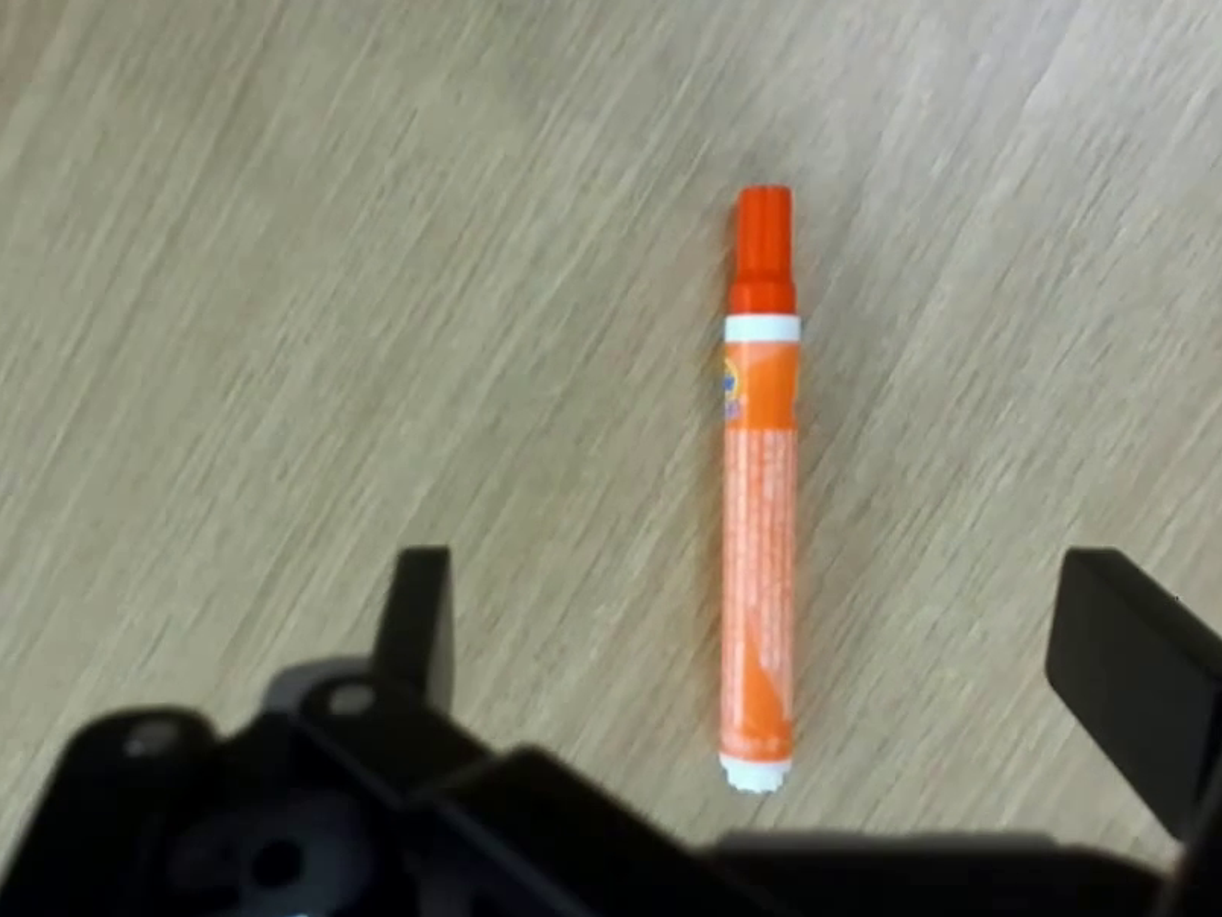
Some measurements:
What's the marker's width? 16 mm
What's the biggest dimension of the marker? 131 mm
